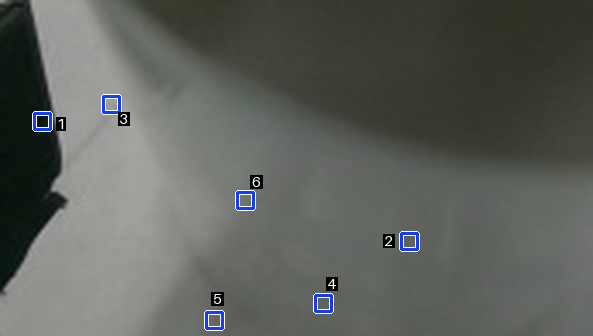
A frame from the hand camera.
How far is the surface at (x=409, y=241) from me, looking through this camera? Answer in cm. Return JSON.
{"answer_cm": 13.2}
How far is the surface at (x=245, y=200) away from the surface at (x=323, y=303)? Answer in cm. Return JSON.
{"answer_cm": 2.4}
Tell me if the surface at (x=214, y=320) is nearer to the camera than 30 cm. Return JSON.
{"answer": true}
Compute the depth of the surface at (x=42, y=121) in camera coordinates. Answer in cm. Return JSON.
{"answer_cm": 8.6}
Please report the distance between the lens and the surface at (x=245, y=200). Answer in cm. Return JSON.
{"answer_cm": 14.3}
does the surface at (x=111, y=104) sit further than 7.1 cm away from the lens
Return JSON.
{"answer": true}
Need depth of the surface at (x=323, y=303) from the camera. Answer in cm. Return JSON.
{"answer_cm": 13.9}
